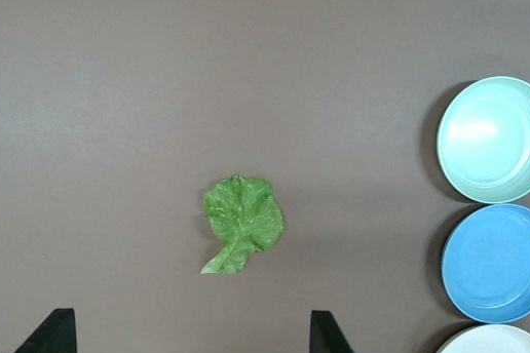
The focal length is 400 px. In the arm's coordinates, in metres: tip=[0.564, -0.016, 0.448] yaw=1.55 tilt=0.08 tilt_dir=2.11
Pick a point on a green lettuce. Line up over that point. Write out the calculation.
Green lettuce: at (242, 211)
Going straight down, the gripper lands at: (191, 210)
Error right in the image ≈ 0.078 m
Error up in the image ≈ -0.001 m
Image right, in the arm's axes = (cos(yaw), sin(yaw)) = (cos(1.55), sin(1.55)) = (0.021, 1.000)
Image up, in the arm's axes = (-sin(yaw), cos(yaw)) = (-1.000, 0.021)
Move = error right × image right + error up × image up = 0.078 × (0.021, 1.000) + (-0.001) × (-1.000, 0.021) = (0.003, 0.078) m
New position = tip + move = (0.564, -0.016) + (0.003, 0.078) = (0.567, 0.062) m
Distance to move = √(0.003² + 0.078²) = 0.078 m
Already lined up (within 0.02 m)? 0.078 ≥ 0.02, so no
